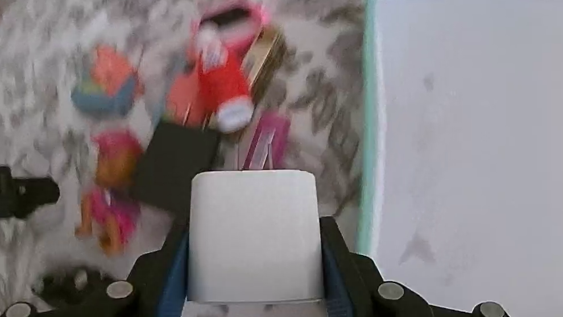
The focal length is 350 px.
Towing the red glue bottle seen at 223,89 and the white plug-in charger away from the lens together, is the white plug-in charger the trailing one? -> Yes.
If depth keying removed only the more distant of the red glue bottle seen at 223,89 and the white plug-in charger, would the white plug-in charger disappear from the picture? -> No.
